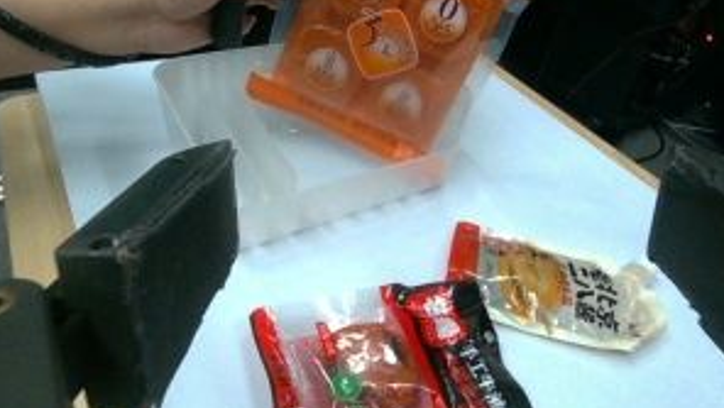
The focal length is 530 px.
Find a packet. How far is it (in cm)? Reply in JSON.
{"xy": [558, 291], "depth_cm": 38.6}
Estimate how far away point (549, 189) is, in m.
0.51
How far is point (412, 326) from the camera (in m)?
0.34
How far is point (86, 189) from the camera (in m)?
0.42
